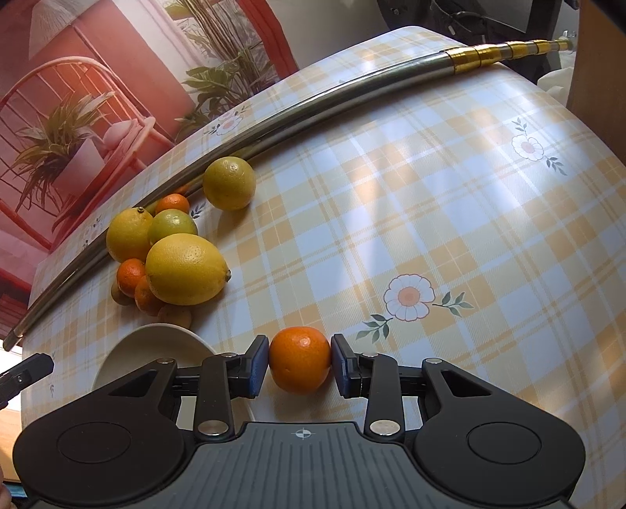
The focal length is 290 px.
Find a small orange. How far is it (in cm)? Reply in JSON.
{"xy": [298, 351], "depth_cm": 13.1}
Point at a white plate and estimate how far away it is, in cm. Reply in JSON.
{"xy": [151, 342], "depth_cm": 20.9}
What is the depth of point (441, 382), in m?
0.07
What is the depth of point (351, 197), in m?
0.21
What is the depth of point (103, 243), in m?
0.30
